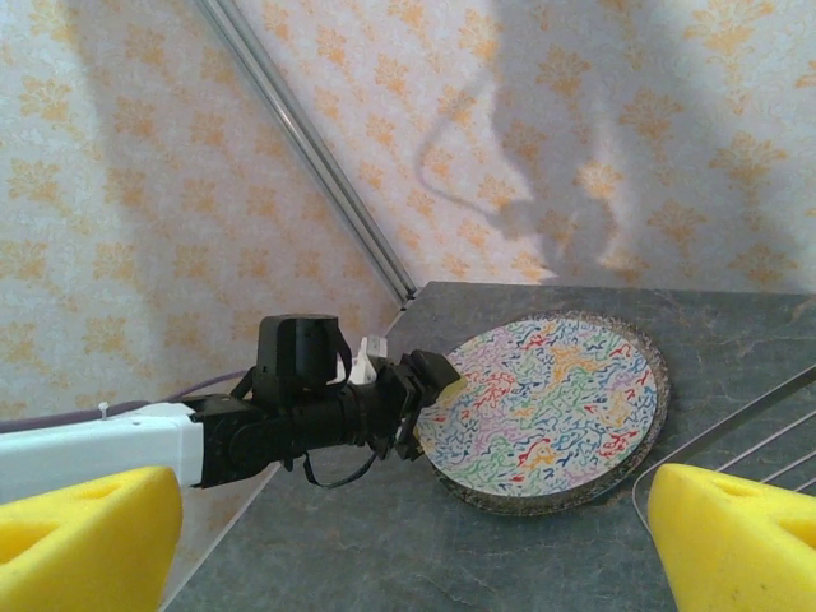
**Question:** What is the distance between the large multicolour-speckled plate at (556, 415) and the dish rack at (797, 471), measured point to point? Answer in a sentence.
**Answer:** A straight line from the large multicolour-speckled plate at (556, 415) to the dish rack at (797, 471) would be 198 millimeters long.

**Question:** From where this photo was taken, how far away is the large multicolour-speckled plate? Answer in a sentence.
**Answer:** Relative to the camera, the large multicolour-speckled plate sits at a depth of 509 millimeters.

**Question:** What's the actual width across the large multicolour-speckled plate? Answer in a sentence.
**Answer:** The large multicolour-speckled plate is roughly 257 millimeters across.

**Question:** what depth is the dish rack at
Answer in a sentence.
**Answer:** In camera coordinates, the dish rack has a depth of 388 millimeters.

